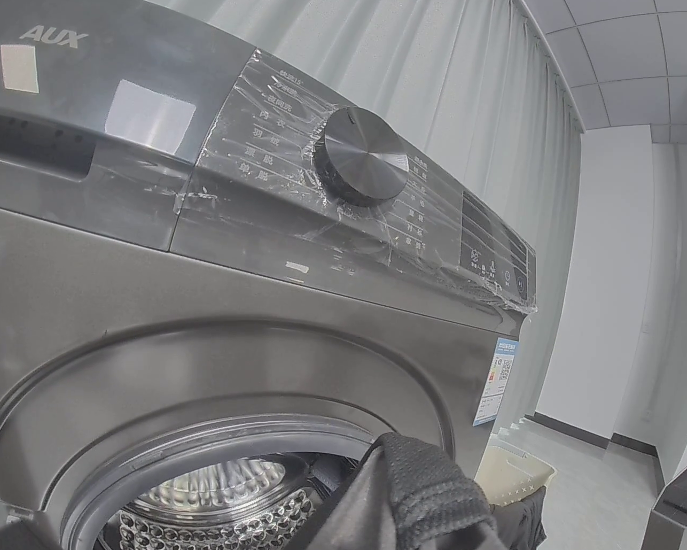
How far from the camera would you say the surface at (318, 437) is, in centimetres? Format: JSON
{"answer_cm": 17.5}
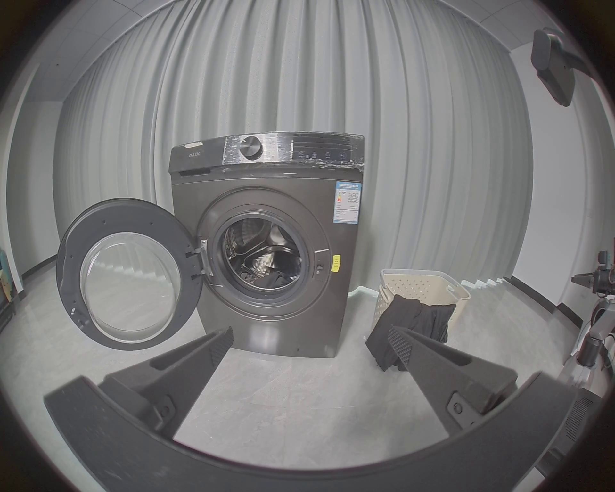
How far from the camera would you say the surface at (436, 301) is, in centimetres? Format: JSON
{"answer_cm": 71.2}
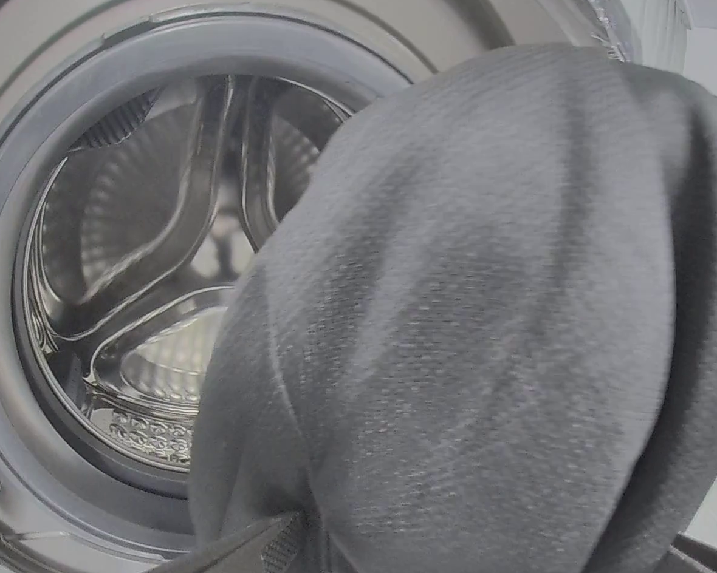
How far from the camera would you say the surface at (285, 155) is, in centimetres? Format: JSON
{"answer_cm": 42.0}
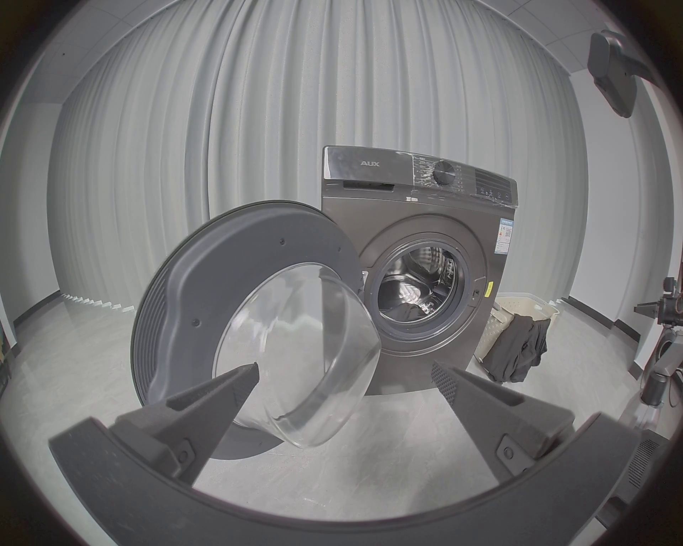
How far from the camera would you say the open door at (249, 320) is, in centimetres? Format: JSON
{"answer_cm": 18.9}
